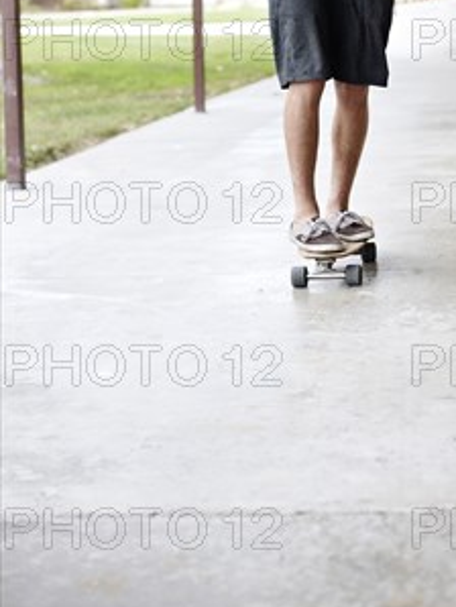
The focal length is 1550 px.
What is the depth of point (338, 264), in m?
4.324
